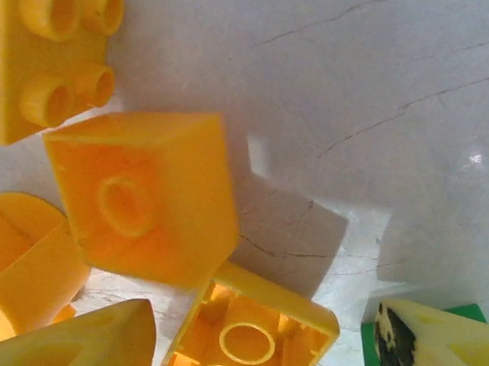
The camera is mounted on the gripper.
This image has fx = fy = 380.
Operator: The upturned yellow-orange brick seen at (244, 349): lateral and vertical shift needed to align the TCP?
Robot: 0.5 centimeters left and 0.7 centimeters down
